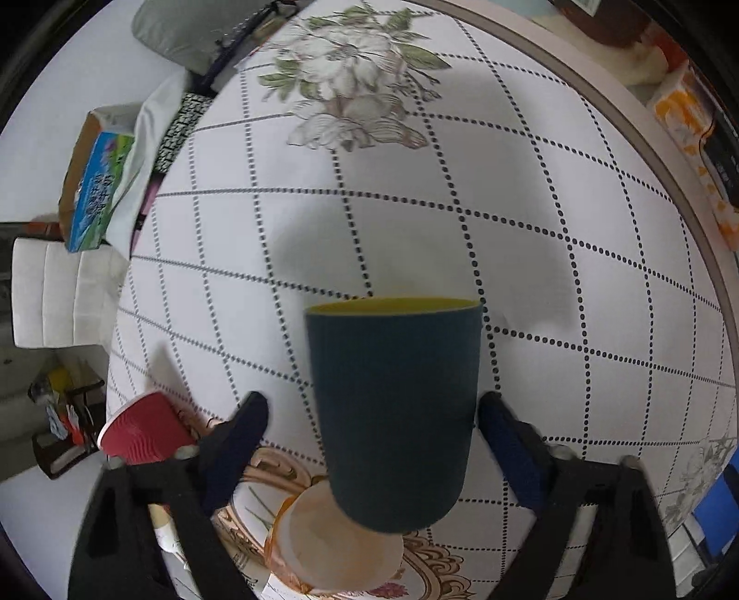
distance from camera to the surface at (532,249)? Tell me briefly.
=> Approximately 14 cm.
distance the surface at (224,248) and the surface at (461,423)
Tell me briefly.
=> Around 18 cm.
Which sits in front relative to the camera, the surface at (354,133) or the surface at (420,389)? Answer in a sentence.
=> The surface at (420,389) is nearer the lens.
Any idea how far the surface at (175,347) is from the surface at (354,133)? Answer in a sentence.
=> My estimate is 22 cm.
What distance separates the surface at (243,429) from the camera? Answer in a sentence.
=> The depth is 9 cm.
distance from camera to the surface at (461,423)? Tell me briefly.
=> Maybe 9 cm.
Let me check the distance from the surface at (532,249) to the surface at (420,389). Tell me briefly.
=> Just about 11 cm.
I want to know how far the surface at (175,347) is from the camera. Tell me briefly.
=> Approximately 20 cm.
